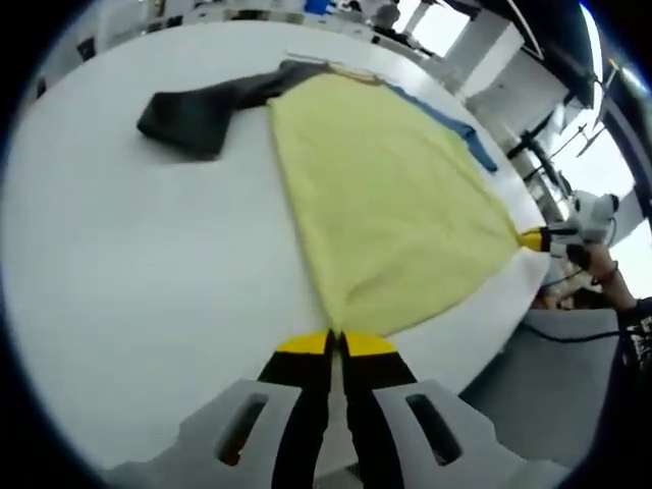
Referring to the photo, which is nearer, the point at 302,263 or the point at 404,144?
the point at 302,263

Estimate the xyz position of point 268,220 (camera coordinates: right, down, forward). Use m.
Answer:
(-0.045, -0.013, 0.144)

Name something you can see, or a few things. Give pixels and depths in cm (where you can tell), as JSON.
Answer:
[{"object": "white table", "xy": [131, 275]}, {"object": "blue sleeve", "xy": [448, 125], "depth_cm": 37.7}, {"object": "yellow garment", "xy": [386, 193], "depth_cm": 19.5}, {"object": "dark sleeve", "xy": [194, 112], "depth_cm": 14.6}]

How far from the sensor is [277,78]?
0.218 m

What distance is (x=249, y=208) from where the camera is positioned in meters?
0.143

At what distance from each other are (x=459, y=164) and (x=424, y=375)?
1.026ft

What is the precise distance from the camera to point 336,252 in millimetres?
149

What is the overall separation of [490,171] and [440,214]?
30.4 centimetres

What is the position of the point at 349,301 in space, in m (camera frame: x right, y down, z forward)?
(0.010, 0.040, 0.136)

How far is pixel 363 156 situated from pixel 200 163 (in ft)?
0.507

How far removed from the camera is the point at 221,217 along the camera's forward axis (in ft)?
0.437

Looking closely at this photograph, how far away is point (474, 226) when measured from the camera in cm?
23.1

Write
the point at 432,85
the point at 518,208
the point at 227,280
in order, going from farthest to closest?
the point at 432,85 → the point at 518,208 → the point at 227,280

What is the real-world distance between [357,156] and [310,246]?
11.3 cm

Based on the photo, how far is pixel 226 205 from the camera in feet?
0.454

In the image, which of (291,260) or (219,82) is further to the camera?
(219,82)

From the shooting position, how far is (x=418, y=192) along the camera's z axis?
0.215 m

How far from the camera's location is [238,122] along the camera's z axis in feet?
0.588
